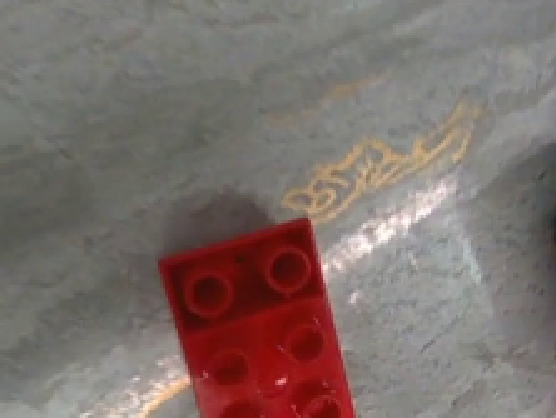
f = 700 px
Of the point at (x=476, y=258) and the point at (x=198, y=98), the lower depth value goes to the point at (x=198, y=98).
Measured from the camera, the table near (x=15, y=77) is fourteen centimetres away.
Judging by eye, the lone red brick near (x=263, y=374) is fourteen centimetres from the camera.
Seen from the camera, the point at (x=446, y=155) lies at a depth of seventeen centimetres.
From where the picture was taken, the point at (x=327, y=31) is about sixteen centimetres away.
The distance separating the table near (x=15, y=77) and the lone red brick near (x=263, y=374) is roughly eight centimetres.
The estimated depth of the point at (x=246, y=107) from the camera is fifteen centimetres.
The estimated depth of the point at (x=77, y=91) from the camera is fourteen centimetres.
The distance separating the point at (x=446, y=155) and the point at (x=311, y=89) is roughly four centimetres.
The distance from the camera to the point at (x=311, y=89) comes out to sixteen centimetres.
